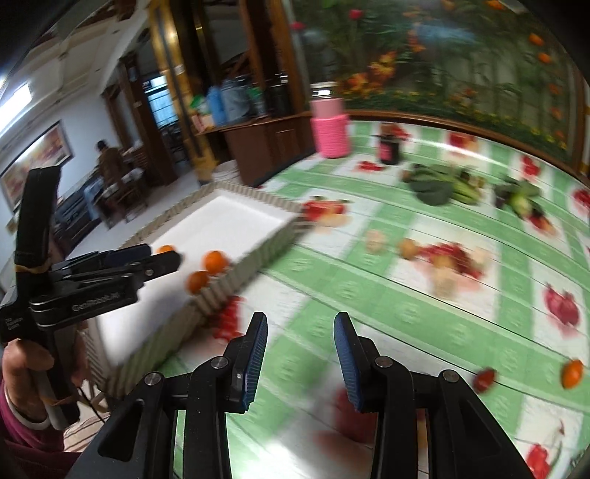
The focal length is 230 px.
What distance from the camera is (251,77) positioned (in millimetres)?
1311

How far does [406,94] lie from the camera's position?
899mm

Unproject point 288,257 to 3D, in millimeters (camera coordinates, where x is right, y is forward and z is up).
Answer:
(-11, 283, 7)

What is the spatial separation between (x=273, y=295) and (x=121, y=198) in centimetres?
341.7

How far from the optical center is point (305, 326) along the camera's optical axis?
8.20 inches

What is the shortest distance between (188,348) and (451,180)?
0.439 meters

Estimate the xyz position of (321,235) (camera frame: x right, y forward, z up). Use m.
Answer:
(0.033, 0.302, 0.036)

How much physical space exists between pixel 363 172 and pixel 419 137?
23.3cm

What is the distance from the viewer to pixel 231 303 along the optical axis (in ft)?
0.797

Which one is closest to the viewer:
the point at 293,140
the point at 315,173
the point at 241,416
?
the point at 241,416

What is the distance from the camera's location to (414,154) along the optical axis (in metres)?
0.463

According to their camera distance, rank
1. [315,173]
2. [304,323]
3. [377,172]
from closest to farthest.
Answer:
[304,323] → [377,172] → [315,173]

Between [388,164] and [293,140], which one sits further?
[293,140]

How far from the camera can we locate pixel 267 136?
134.1cm

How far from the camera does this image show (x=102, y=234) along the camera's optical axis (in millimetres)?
2543

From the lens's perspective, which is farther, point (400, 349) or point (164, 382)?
point (400, 349)

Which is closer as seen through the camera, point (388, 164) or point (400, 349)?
point (400, 349)

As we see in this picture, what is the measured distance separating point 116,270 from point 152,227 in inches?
9.99

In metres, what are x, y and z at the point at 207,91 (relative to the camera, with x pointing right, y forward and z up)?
(-0.828, 1.538, 1.580)

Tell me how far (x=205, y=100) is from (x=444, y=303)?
2.058m

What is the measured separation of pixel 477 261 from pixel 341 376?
0.642 feet

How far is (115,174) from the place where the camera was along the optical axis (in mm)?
2155

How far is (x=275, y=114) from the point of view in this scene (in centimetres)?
128.5
